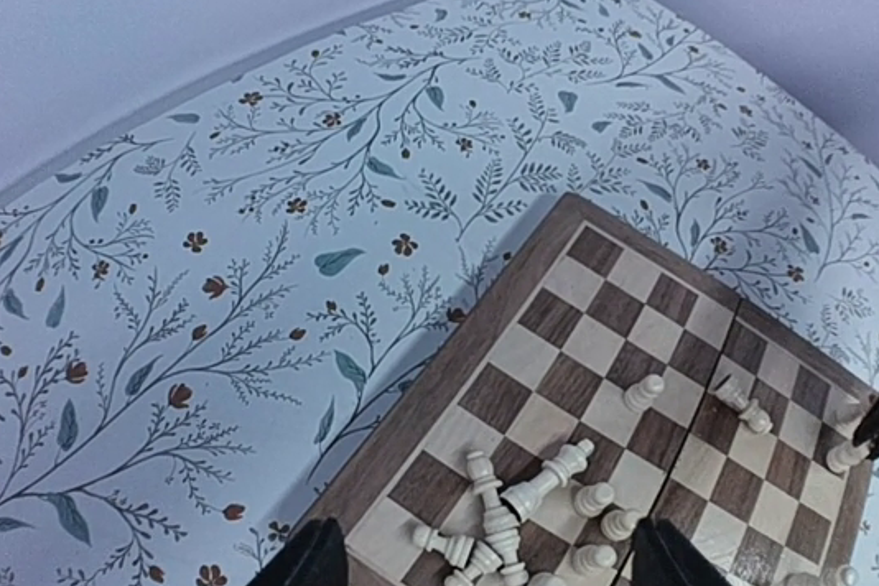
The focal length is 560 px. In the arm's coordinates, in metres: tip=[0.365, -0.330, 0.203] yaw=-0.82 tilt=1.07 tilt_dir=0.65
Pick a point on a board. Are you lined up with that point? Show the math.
Board: at (593, 311)
Where the gripper would land if lowered vertically: (422, 584)
Error right in the image ≈ 0.094 m
Error up in the image ≈ 0.157 m
Image right, in the arm's axes = (cos(yaw), sin(yaw)) = (cos(-0.82), sin(-0.82)) = (0.682, -0.731)
Image up, in the arm's axes = (-sin(yaw), cos(yaw)) = (0.731, 0.682)
Move = error right × image right + error up × image up = 0.094 × (0.682, -0.731) + 0.157 × (0.731, 0.682) = (0.179, 0.038) m
Goal = tip + move = (0.365, -0.330) + (0.179, 0.038) = (0.544, -0.292) m
Distance to move = √(0.179² + 0.038²) = 0.183 m
Lined up (within 0.02 m)? 0.183 ≥ 0.02, so no
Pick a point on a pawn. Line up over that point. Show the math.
Pawn: at (641, 395)
Where the gripper would land if lowered vertically: (422, 584)
Error right in the image ≈ 0.115 m
Error up in the image ≈ 0.101 m
Image right, in the arm's axes = (cos(yaw), sin(yaw)) = (cos(-0.82), sin(-0.82)) = (0.682, -0.731)
Image up, in the arm's axes = (-sin(yaw), cos(yaw)) = (0.731, 0.682)
Move = error right × image right + error up × image up = 0.115 × (0.682, -0.731) + 0.101 × (0.731, 0.682) = (0.152, -0.015) m
Goal = tip + move = (0.365, -0.330) + (0.152, -0.015) = (0.517, -0.345) m
Distance to move = √(0.152² + (-0.015)²) = 0.153 m
Already lined up (within 0.02 m)? 0.153 ≥ 0.02, so no
